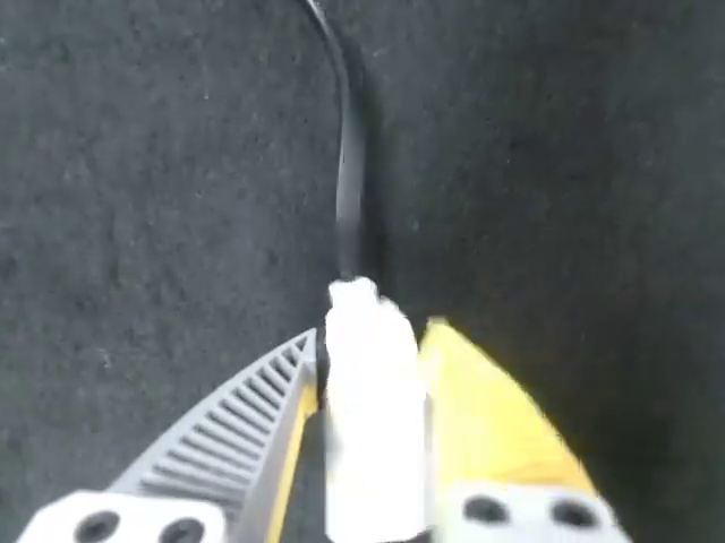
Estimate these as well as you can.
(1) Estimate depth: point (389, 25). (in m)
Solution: It's about 0.135 m away.
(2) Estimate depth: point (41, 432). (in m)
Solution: It's about 0.138 m away.
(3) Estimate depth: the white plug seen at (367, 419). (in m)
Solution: It's about 0.111 m away.
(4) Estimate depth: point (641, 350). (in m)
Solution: It's about 0.147 m away.
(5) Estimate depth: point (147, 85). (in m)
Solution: It's about 0.132 m away.
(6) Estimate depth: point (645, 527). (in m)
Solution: It's about 0.152 m away.
